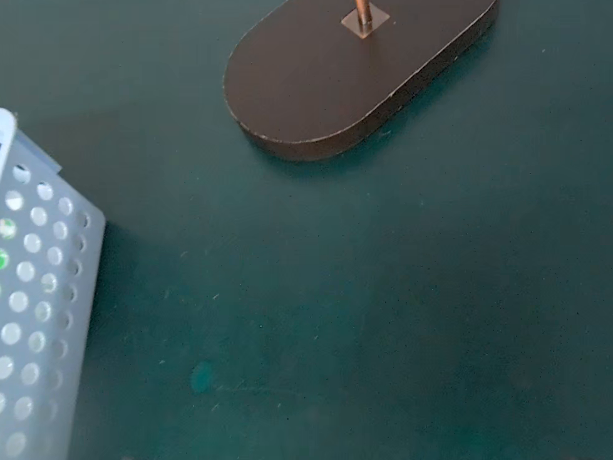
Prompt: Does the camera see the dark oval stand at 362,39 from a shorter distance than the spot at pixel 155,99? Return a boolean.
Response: True

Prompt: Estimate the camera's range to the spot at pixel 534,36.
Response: 0.290 m

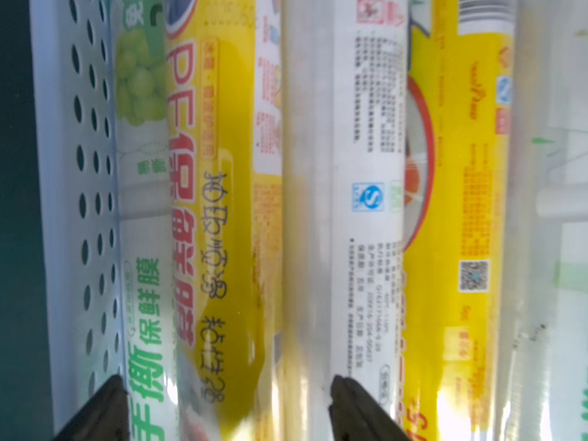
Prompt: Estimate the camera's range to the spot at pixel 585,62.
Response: 0.128 m

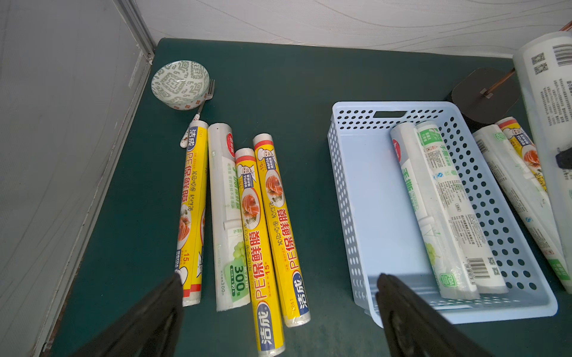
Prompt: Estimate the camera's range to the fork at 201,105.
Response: 0.464 m

